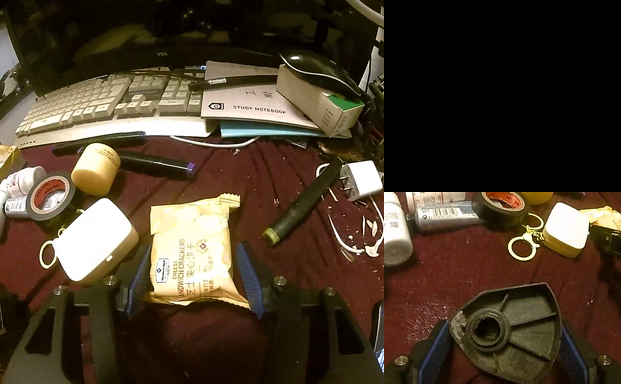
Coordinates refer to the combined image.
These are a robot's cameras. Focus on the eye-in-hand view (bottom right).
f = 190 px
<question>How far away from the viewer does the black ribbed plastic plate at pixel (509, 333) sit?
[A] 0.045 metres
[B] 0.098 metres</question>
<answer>B</answer>
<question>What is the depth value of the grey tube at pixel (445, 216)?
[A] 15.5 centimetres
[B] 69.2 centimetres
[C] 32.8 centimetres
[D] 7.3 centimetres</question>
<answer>A</answer>
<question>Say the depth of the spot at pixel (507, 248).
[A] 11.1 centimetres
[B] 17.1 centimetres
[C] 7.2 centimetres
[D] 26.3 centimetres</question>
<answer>B</answer>
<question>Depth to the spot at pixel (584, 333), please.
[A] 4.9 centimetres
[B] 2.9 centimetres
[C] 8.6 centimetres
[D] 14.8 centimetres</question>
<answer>D</answer>
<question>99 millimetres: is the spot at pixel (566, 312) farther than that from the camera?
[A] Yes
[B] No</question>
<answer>A</answer>
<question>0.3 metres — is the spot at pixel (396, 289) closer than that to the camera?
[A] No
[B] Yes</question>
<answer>B</answer>
